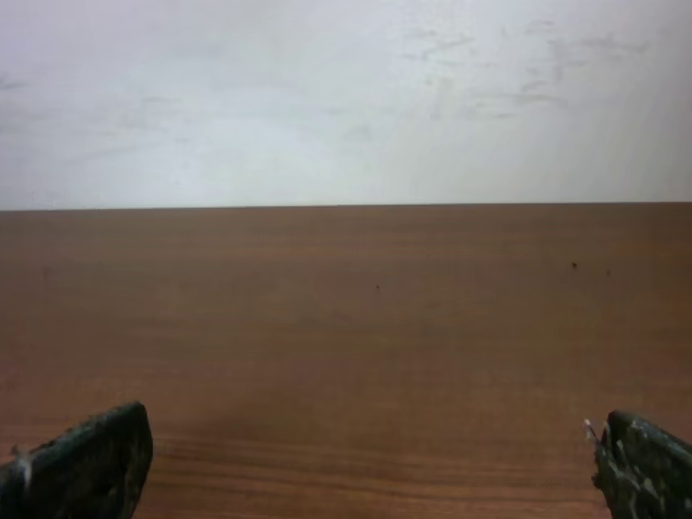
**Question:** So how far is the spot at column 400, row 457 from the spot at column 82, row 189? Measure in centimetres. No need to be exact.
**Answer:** 61 cm

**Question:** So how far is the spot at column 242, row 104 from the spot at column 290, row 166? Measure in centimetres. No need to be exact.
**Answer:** 10 cm

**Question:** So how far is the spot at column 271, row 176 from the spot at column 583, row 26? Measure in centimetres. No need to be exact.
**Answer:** 42 cm

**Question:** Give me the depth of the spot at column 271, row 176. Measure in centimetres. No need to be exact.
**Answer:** 64 cm

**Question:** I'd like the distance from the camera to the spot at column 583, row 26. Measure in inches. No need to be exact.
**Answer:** 19 in

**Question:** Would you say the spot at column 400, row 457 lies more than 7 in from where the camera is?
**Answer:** yes

